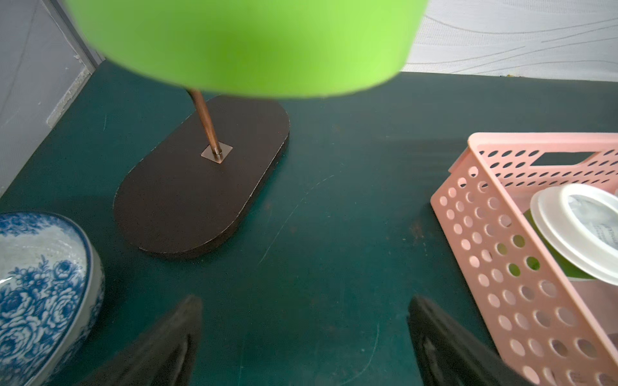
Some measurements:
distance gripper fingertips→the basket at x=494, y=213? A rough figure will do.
162 millimeters
